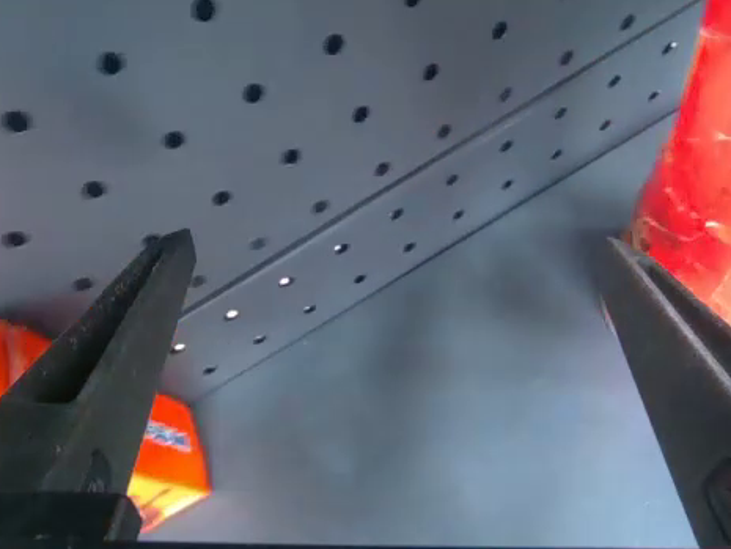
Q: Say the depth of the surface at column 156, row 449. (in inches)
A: 7 inches.
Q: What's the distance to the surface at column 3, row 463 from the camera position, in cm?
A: 7 centimeters.
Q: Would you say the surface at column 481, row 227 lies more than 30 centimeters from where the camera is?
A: No.
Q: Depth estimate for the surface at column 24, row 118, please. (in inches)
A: 4 inches.
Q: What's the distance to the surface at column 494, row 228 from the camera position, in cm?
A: 23 centimeters.
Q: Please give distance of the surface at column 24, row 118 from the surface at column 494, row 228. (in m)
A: 0.18 meters.
